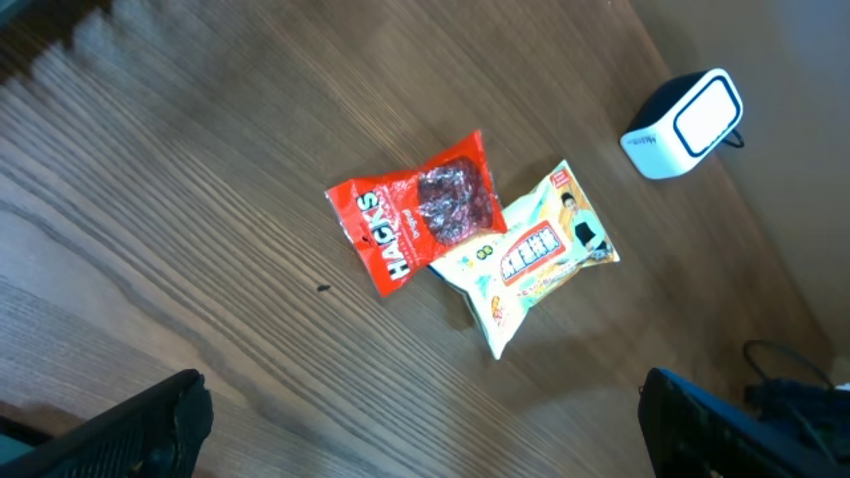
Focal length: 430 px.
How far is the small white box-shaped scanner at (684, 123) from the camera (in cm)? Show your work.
Physical size ≈ 10.0 cm
Endpoints: (656, 93), (710, 150)
Size in the image = √((710 - 656)² + (150 - 93)²) = 79 px
Distance = focal length × physical size / size in the image = 430 × 10.0 / 79 = 54.4 cm
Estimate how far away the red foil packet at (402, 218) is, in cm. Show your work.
Physical size ≈ 15.3 cm
Endpoints: (353, 244), (489, 174)
Size in the image = √((489 - 353)² + (244 - 174)²) = 153 px
Distance = focal length × physical size / size in the image = 430 × 15.3 / 153 = 43.0 cm
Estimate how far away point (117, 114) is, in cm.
32.8
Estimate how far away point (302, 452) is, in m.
0.42
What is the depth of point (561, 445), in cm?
57.2
